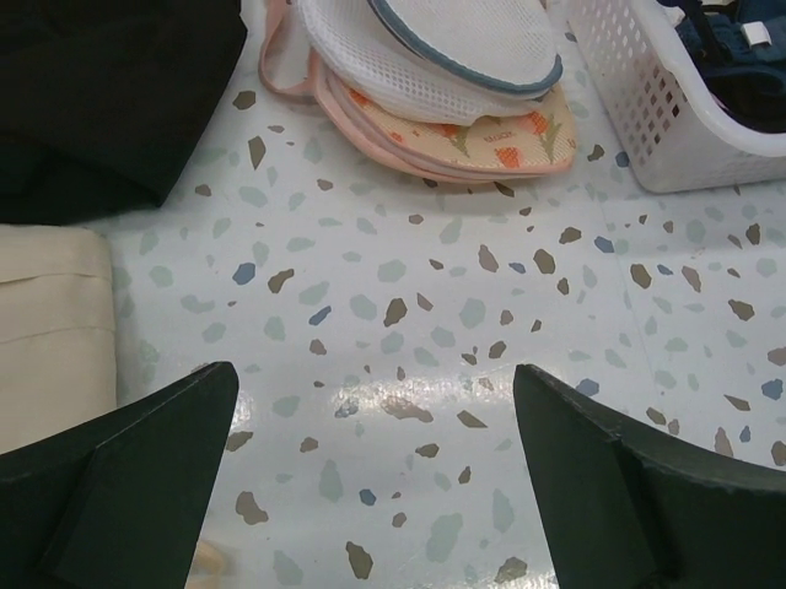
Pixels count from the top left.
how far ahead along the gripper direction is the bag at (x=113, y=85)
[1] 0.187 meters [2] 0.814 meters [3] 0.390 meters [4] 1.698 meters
[1]
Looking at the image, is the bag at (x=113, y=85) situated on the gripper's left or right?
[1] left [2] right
[1]
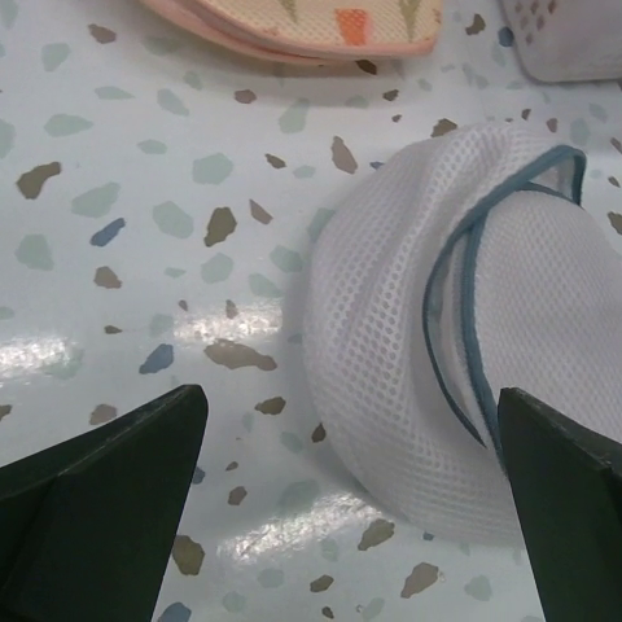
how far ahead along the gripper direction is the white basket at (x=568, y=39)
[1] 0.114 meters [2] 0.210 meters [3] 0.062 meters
[2]
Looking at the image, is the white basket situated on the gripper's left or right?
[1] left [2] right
[2]
